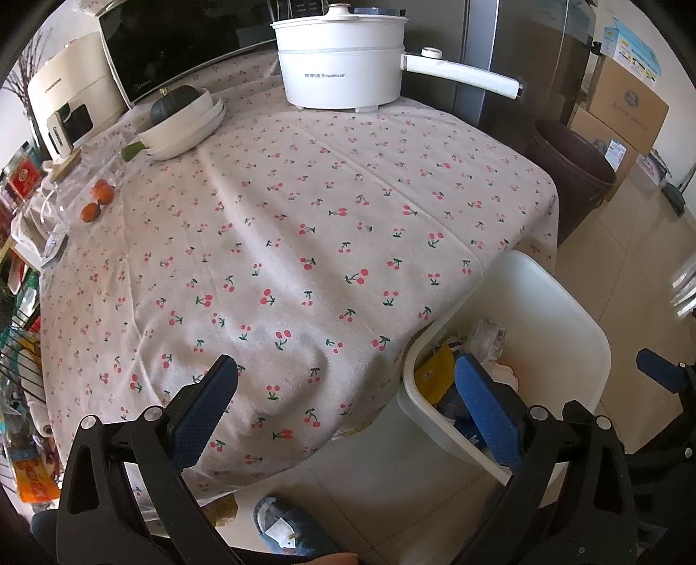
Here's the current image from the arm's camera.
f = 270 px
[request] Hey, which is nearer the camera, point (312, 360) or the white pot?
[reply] point (312, 360)
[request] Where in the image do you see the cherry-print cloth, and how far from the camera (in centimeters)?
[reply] (305, 196), 26.6 cm
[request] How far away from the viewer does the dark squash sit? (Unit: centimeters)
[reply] 30.9
